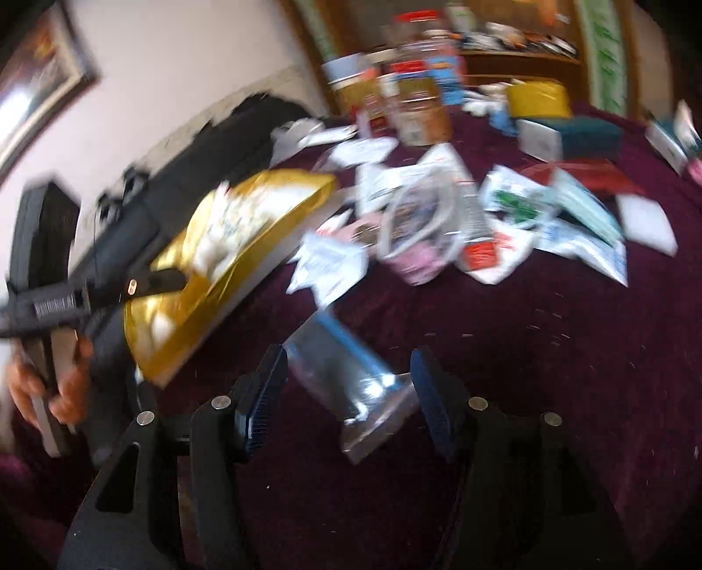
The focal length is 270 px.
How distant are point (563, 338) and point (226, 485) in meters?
0.195

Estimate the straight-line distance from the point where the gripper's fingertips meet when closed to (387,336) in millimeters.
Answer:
67

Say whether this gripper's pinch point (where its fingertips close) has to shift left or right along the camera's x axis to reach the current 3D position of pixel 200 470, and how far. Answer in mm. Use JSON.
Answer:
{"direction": "left", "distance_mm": 36}

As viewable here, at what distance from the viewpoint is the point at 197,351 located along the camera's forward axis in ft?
0.812

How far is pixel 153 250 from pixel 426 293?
1.147 m

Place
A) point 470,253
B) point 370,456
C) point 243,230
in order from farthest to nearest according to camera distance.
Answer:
point 243,230
point 470,253
point 370,456

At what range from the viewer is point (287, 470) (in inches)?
5.82

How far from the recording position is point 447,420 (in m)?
0.069

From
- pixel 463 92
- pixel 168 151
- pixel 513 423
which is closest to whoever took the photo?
pixel 513 423

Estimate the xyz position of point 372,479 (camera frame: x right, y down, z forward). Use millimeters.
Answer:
(15, 113, 129)

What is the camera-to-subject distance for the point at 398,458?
5.25 inches

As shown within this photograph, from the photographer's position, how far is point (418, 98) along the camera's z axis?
0.954 feet

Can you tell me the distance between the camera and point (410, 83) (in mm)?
279

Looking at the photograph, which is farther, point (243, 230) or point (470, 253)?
point (243, 230)

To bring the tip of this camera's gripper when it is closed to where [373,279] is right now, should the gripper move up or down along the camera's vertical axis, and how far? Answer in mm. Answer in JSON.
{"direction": "up", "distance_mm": 43}

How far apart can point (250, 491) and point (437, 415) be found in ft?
0.515

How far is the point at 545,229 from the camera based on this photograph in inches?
6.89

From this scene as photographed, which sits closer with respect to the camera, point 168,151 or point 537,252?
point 537,252

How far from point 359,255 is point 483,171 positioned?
7.87 inches

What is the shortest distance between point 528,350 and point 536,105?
0.319 m

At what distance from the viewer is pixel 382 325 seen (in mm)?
197

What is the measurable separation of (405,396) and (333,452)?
6.0 centimetres

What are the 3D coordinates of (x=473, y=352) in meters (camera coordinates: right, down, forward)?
(0.081, 0.042, 0.159)

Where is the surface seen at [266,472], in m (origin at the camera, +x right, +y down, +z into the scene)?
(-0.056, 0.128, 0.150)

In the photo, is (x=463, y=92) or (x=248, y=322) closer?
(x=248, y=322)

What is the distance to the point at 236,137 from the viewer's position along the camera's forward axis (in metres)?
1.096

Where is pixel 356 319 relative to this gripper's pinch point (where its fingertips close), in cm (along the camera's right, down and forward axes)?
(0.6, -1.2, 7.9)
